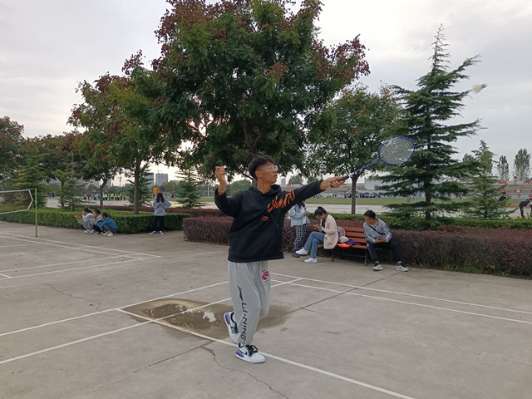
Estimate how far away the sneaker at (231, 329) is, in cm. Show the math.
Edge pixels: (227, 312), (236, 343)
Actual size across the line of sight ≈ 29.8 cm
Apparent size = √((236 − 227)² + (343 − 312)²) = 32 px
Focal length ≈ 410 px
Depth = focal length × actual size ÷ apparent size = 410 × 29.8 ÷ 32 = 381.8 cm
